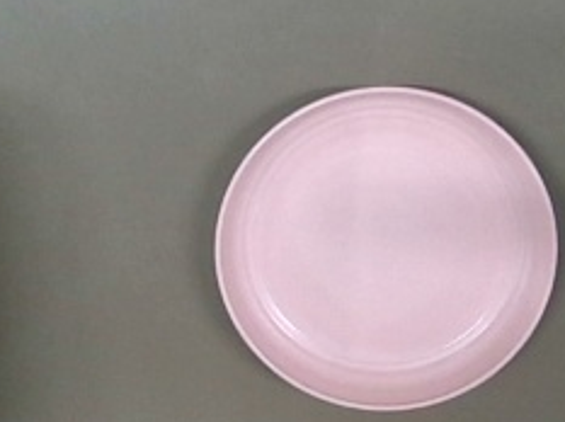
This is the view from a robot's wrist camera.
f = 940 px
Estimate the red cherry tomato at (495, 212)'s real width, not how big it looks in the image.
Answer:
This photo doesn't show any red cherry tomato.
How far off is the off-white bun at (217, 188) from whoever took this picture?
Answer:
No off-white bun in view, so I can't say.
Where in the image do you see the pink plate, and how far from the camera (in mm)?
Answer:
(386, 243), 570 mm
